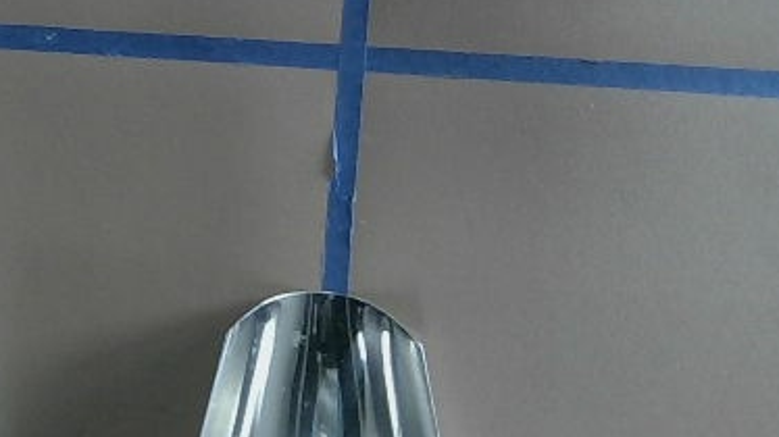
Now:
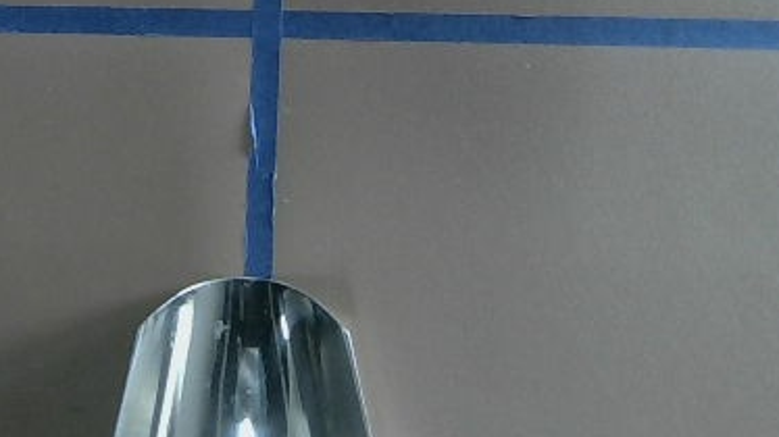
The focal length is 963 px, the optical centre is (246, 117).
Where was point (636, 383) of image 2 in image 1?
[687, 408]
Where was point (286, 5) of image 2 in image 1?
[371, 41]
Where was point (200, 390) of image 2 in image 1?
[280, 396]
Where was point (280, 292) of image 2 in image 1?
[357, 308]
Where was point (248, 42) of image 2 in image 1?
[334, 74]
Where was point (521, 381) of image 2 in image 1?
[579, 401]
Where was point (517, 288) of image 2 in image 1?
[578, 313]
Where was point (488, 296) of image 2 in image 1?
[550, 320]
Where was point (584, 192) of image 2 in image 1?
[643, 226]
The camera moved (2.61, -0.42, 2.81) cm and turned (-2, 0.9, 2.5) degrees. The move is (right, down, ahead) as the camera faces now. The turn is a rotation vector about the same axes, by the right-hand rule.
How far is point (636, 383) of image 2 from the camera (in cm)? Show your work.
Match in image 1: (687, 408)
Lens distortion: small
Without the rotation = (687, 408) rotated by (2, -0.9, -2.5) degrees = (676, 351)
Parallax in x = 676 - 636 = 40 px
Pixels from centre = 676 - 246 = 430 px
Depth = (focal length * move right - pixels from centre * move ahead) / parallax = (963 * 2.61 - 430 * 2.81) / 40 = (2513.43 - 1208.3) / 40 = 1305.13 / 40 = 32.6 cm
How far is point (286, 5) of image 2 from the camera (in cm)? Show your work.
Match in image 1: (371, 41)
Lens distortion: small
Without the rotation = (371, 41) rotated by (2, -0.9, -2.5) degrees = (352, 2)
Parallax in x = 352 - 286 = 66 px
Pixels from centre = 352 - 246 = 106 px
Depth = (focal length * move right - pixels from centre * move ahead) / parallax = (963 * 2.61 - 106 * 2.81) / 66 = (2513.43 - 297.86) / 66 = 2215.57 / 66 = 33.6 cm
